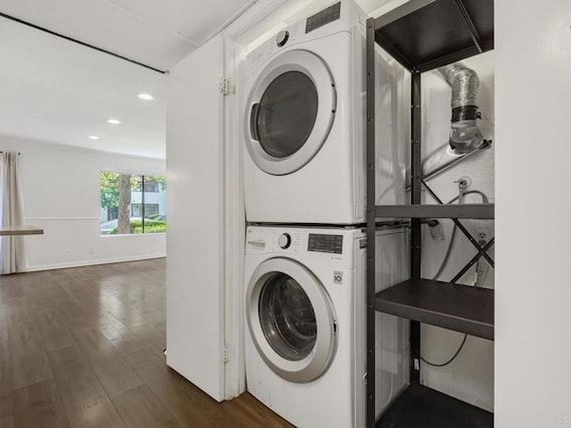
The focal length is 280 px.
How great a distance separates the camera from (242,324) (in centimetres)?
155

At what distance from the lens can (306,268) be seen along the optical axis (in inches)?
48.3

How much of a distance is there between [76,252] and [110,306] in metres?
3.18

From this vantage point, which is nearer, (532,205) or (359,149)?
(532,205)

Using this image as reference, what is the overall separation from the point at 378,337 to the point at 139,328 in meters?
2.18

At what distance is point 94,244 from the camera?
568 centimetres

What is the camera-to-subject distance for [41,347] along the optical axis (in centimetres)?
214

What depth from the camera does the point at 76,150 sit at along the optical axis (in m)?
5.36

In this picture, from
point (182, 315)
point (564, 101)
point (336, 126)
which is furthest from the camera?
point (182, 315)

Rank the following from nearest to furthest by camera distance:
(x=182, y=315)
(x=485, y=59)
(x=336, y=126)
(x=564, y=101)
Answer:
(x=564, y=101) → (x=336, y=126) → (x=485, y=59) → (x=182, y=315)

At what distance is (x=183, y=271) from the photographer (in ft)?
5.67

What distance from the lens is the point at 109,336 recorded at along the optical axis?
7.63ft

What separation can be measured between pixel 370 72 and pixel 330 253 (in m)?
0.76

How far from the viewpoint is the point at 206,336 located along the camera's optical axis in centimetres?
156

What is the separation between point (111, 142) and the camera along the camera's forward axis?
4.90 m

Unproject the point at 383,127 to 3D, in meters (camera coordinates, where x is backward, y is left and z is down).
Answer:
(-1.29, -0.44, -0.39)

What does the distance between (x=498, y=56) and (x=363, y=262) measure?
0.79 m

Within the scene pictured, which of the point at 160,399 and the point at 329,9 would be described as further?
the point at 160,399

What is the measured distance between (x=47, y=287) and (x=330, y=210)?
454 centimetres

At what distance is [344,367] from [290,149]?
3.15ft

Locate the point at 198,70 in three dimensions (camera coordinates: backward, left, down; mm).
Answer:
(-1612, 500, -822)

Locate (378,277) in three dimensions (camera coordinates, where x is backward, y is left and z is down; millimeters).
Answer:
(-1241, -406, 279)

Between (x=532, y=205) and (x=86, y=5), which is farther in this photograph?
(x=86, y=5)
